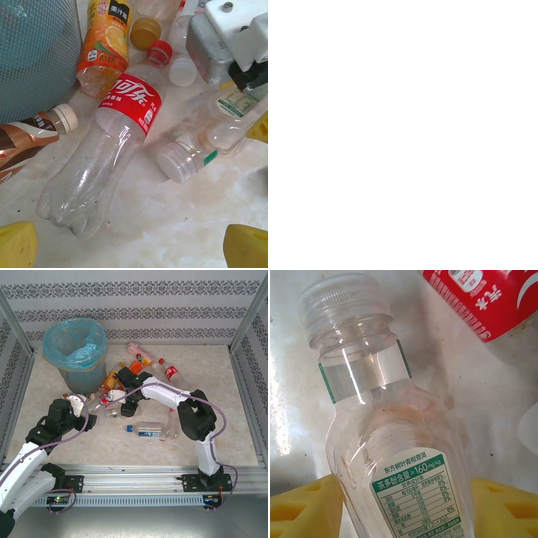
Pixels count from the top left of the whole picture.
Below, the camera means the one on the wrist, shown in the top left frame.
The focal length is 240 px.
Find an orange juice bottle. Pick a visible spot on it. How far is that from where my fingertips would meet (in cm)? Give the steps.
Where the fingertips would meet: at (131, 235), depth ≈ 9.4 cm
Orange juice bottle: at (106, 42), depth ≈ 27.0 cm
Ahead = object depth - fingertip depth = 27.0 - 9.4 = 17.6 cm
Right of the fingertips ≈ -2.7 cm
Down from the fingertips ≈ -15.3 cm
Distance = √(ahead² + right² + down²) = √(17.6² + (-2.7)² + (-15.3)²) = 23.5 cm
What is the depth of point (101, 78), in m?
0.270
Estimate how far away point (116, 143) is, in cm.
23.1
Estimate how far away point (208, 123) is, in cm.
24.2
